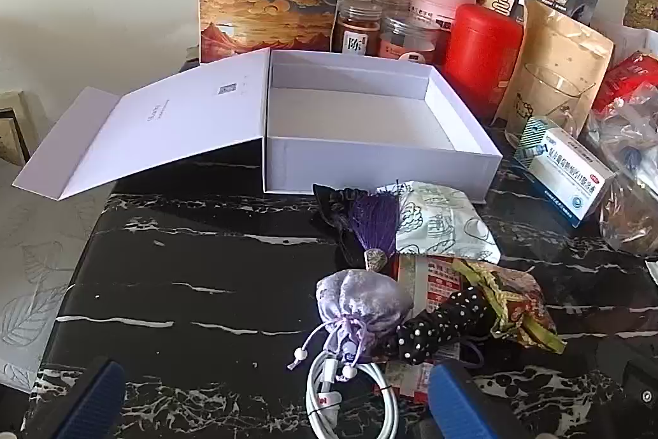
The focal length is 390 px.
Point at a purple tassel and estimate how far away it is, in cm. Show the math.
Location: (372, 211)
Edge pixels: (353, 231), (395, 231)
Span in pixels = 395 - 353 = 42 px
Real span ≈ 3.3 cm
Depth = focal length × real span / span in pixels = 390 × 3.3 / 42 = 30.6 cm
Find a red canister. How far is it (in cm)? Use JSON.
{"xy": [482, 50], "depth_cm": 42.6}
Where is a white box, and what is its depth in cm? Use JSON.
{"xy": [334, 120], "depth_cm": 45.2}
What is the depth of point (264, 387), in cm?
23.5
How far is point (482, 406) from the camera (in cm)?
8.2
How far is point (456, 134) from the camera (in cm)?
42.0
